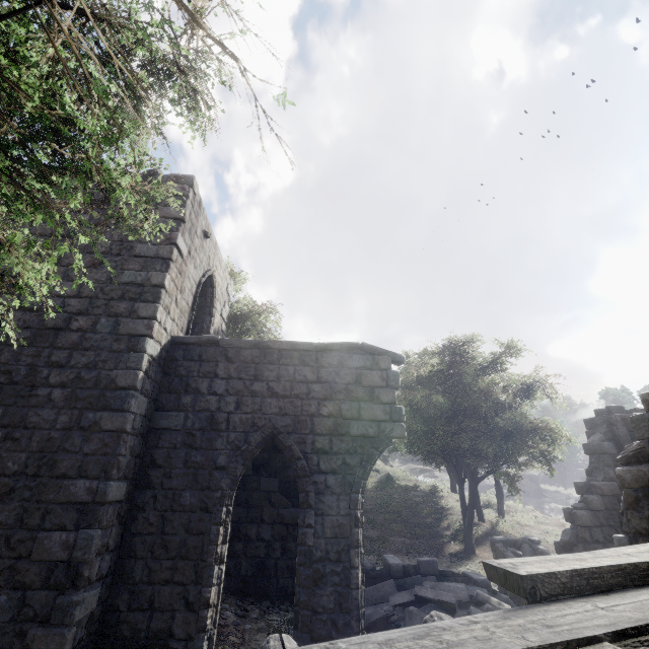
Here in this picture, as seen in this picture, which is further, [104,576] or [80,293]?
[80,293]

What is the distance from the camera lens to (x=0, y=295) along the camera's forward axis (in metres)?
7.42

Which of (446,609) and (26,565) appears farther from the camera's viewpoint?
(446,609)

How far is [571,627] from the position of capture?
5.33 ft

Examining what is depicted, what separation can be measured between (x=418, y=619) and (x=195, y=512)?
17.1 ft

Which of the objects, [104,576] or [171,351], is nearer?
[104,576]

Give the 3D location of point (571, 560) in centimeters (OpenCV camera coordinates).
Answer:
(175, 167, 230)

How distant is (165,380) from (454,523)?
17950 mm

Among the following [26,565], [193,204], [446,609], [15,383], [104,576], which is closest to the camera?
[26,565]

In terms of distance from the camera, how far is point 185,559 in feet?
21.4

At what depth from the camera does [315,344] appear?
28.2 ft

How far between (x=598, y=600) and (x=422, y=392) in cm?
1333

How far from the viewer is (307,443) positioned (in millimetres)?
7605

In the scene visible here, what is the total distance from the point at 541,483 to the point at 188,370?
92.0m

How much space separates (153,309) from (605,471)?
1444cm

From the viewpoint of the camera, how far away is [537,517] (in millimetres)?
20688

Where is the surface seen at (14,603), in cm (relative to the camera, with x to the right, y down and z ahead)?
(-500, 451, 523)

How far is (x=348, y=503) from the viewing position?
7.15m

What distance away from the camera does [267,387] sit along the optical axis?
8.08m

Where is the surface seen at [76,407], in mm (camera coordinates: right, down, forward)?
(-4993, 1664, 6535)

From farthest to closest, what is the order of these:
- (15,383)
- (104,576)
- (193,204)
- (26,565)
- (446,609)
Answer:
(193,204) > (446,609) > (15,383) > (104,576) > (26,565)

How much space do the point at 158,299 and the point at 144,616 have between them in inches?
248

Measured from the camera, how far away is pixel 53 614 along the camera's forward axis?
5.16 metres
